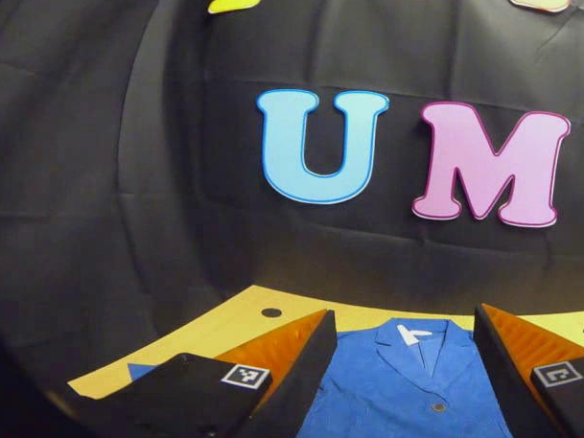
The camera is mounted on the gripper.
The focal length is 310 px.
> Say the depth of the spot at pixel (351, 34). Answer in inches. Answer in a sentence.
From where the picture was taken, the spot at pixel (351, 34) is about 22.7 inches away.
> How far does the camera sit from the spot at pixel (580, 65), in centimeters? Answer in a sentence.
The distance between the lens and the spot at pixel (580, 65) is 34.6 centimeters.
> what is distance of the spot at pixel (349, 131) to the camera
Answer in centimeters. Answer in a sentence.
From the viewpoint of this photo, the spot at pixel (349, 131) is 64.1 centimeters away.
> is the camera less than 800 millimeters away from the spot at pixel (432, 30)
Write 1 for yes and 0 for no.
1
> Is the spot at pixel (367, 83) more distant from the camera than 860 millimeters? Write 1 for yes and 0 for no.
0
